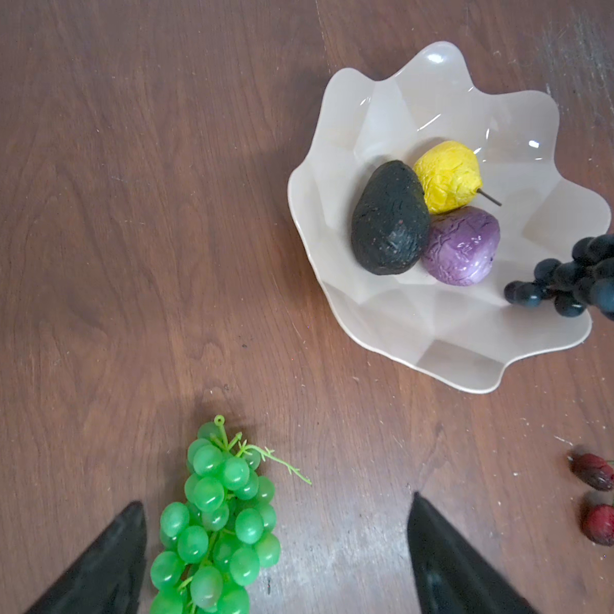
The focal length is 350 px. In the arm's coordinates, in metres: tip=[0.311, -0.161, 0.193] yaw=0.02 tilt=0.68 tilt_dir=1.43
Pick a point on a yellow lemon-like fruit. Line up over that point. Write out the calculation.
Yellow lemon-like fruit: at (446, 169)
Spot straight below the gripper: (247, 442)
Error right in the picture ≈ 0.155 m
Error up in the picture ≈ 0.196 m
Picture right, in the arm's axes = (cos(yaw), sin(yaw)) = (cos(0.02), sin(0.02)) = (1.000, 0.020)
Picture up, in the arm's axes = (-sin(yaw), cos(yaw)) = (-0.020, 1.000)
Move = error right · picture right + error up · picture up = 0.155 · (1.000, 0.020) + 0.196 · (-0.020, 1.000) = (0.151, 0.199) m
New position = tip + move = (0.311, -0.161) + (0.151, 0.199) = (0.462, 0.038) m
Distance to move = √(0.151² + 0.199²) = 0.250 m
Already lined up (within 0.02 m)? 0.250 ≥ 0.02, so no
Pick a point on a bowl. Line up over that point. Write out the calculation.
Bowl: at (456, 333)
Spot straight below the gripper: (247, 442)
Error right in the picture ≈ 0.167 m
Error up in the picture ≈ 0.076 m
Picture right, in the arm's axes = (cos(yaw), sin(yaw)) = (cos(0.02), sin(0.02)) = (1.000, 0.020)
Picture up, in the arm's axes = (-sin(yaw), cos(yaw)) = (-0.020, 1.000)
Move = error right · picture right + error up · picture up = 0.167 · (1.000, 0.020) + 0.076 · (-0.020, 1.000) = (0.165, 0.079) m
New position = tip + move = (0.311, -0.161) + (0.165, 0.079) = (0.476, -0.082) m
Distance to move = √(0.165² + 0.079²) = 0.183 m
Already lined up (within 0.02 m)? 0.183 ≥ 0.02, so no
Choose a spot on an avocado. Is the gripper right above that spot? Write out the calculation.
Avocado: at (391, 220)
Spot straight below the gripper: (247, 442)
Error right in the picture ≈ 0.101 m
Error up in the picture ≈ 0.147 m
Picture right, in the arm's axes = (cos(yaw), sin(yaw)) = (cos(0.02), sin(0.02)) = (1.000, 0.020)
Picture up, in the arm's axes = (-sin(yaw), cos(yaw)) = (-0.020, 1.000)
Move = error right · picture right + error up · picture up = 0.101 · (1.000, 0.020) + 0.147 · (-0.020, 1.000) = (0.098, 0.149) m
New position = tip + move = (0.311, -0.161) + (0.098, 0.149) = (0.409, -0.012) m
Distance to move = √(0.098² + 0.149²) = 0.178 m
Lined up (within 0.02 m)? 0.178 ≥ 0.02, so no
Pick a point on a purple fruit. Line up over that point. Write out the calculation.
Purple fruit: at (463, 241)
Spot straight below the gripper: (247, 442)
Error right in the picture ≈ 0.161 m
Error up in the picture ≈ 0.138 m
Picture right, in the arm's axes = (cos(yaw), sin(yaw)) = (cos(0.02), sin(0.02)) = (1.000, 0.020)
Picture up, in the arm's axes = (-sin(yaw), cos(yaw)) = (-0.020, 1.000)
Move = error right · picture right + error up · picture up = 0.161 · (1.000, 0.020) + 0.138 · (-0.020, 1.000) = (0.158, 0.141) m
New position = tip + move = (0.311, -0.161) + (0.158, 0.141) = (0.469, -0.020) m
Distance to move = √(0.158² + 0.141²) = 0.212 m
Already lined up (within 0.02 m)? 0.212 ≥ 0.02, so no
